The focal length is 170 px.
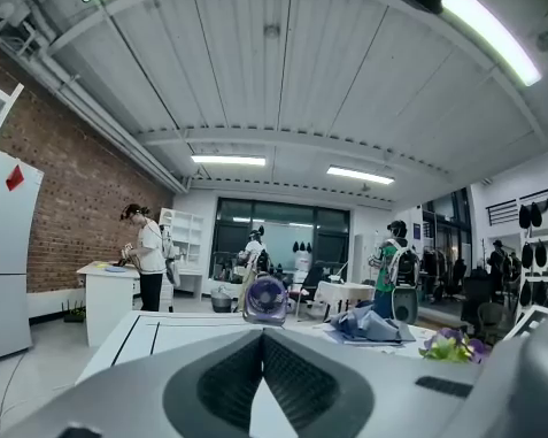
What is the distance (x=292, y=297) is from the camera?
2936mm

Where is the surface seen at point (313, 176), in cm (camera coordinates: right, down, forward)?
(85.3, -93.8, 380.3)

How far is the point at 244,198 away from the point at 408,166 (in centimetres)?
347.4

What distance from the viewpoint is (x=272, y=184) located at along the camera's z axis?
4.288 m

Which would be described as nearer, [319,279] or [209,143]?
[209,143]

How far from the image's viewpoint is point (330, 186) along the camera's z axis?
418.1 centimetres

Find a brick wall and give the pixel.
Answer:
(93,189)

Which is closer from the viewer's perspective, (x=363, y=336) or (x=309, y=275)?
(x=363, y=336)

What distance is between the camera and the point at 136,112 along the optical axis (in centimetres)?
187.9

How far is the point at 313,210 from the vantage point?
453.2 cm

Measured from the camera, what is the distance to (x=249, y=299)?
1.980 feet

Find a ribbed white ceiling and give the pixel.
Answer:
(269,78)

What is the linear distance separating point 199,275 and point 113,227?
1918 millimetres

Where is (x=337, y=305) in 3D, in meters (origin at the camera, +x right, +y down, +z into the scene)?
(0.952, 1.239, 2.293)

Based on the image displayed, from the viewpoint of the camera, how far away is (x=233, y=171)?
378.0 cm

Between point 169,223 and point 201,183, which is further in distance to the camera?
point 201,183

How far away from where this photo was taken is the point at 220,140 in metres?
2.408

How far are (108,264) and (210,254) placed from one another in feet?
7.814

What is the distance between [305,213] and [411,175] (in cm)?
256.5
